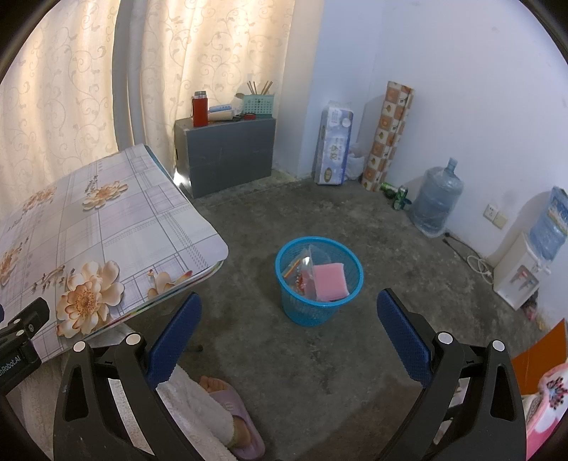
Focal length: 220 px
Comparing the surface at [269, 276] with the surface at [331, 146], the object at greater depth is the surface at [331, 146].
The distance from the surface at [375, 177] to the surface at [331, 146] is 36.5 cm.
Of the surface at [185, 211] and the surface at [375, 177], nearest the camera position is the surface at [185, 211].
